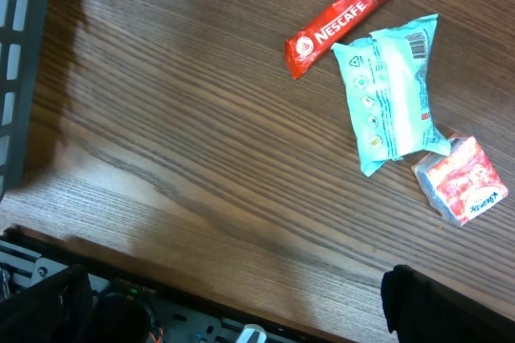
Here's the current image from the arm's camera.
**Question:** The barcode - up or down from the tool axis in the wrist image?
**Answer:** up

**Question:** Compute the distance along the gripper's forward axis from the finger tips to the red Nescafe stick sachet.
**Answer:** 8.5 in

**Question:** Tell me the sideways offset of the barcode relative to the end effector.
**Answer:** right by 5.5 in

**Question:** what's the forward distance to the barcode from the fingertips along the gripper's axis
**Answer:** 7.7 in

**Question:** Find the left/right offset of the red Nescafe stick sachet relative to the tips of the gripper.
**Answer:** right by 2.3 in

